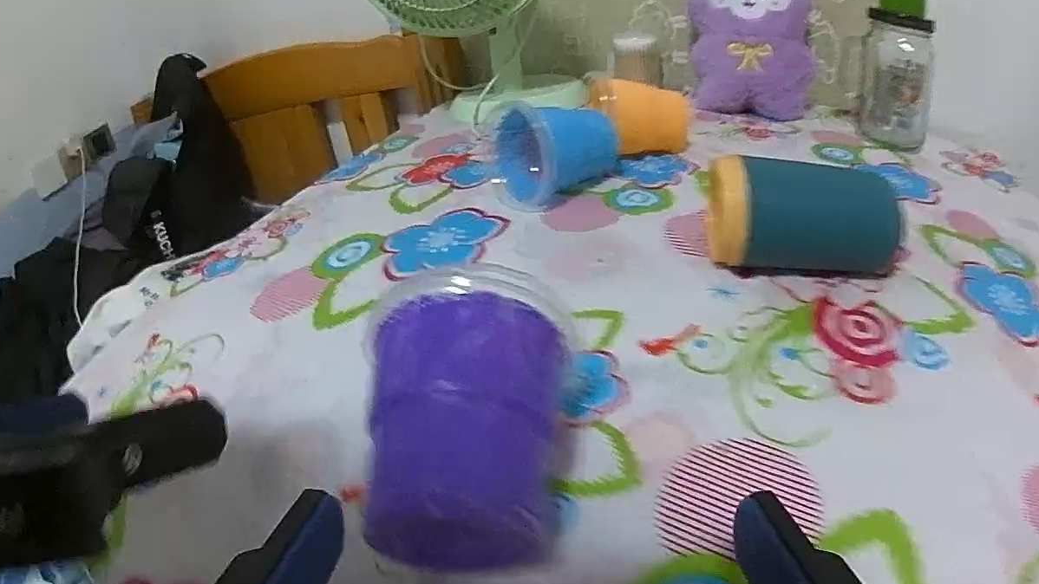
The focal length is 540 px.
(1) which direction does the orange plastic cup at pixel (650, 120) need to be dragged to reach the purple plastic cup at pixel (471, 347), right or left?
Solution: Left.
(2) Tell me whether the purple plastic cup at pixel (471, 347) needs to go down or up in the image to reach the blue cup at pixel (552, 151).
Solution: Up.
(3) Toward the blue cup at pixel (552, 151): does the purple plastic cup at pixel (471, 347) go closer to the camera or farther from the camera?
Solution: Farther.
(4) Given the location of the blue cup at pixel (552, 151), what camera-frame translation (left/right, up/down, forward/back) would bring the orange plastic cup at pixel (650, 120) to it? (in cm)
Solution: 7.9 cm to the left / 5.5 cm down / 6.3 cm back.
